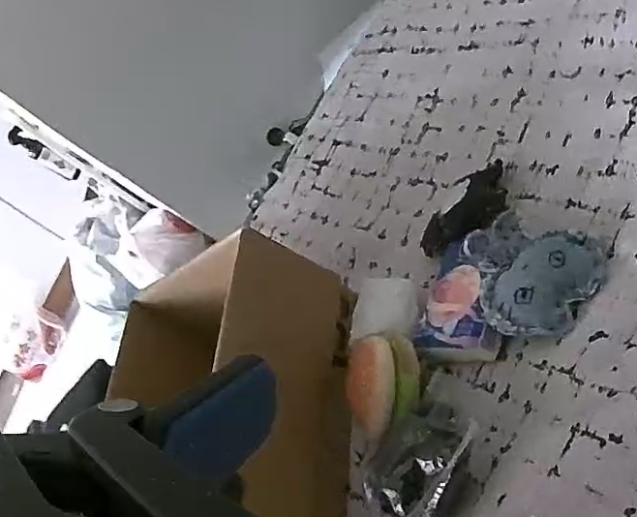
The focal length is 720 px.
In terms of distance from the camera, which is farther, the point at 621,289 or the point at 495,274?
the point at 495,274

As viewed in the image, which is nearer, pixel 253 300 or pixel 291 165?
pixel 253 300

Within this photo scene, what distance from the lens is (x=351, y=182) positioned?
54.4 cm

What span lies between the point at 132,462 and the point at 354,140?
497 mm

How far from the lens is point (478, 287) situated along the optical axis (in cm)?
35.5

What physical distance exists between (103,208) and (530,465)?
5.374 feet

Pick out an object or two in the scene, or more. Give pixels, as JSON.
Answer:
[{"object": "box", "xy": [282, 355]}]

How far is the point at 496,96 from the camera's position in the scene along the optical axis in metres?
0.452

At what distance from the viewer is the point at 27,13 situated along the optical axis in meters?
1.297

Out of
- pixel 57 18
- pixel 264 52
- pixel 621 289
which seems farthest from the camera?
pixel 264 52

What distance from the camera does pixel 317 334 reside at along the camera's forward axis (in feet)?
1.392

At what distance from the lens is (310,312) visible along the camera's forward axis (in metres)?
0.428

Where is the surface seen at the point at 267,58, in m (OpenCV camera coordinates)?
(-0.122, -0.431, 1.548)

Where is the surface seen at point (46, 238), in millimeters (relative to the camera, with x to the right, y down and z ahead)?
(-1024, -53, 2572)

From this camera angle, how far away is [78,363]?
2.236m

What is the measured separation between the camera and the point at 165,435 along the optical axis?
0.329 ft

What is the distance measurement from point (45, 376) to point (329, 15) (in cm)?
163.5

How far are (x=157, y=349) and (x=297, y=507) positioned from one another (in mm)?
197
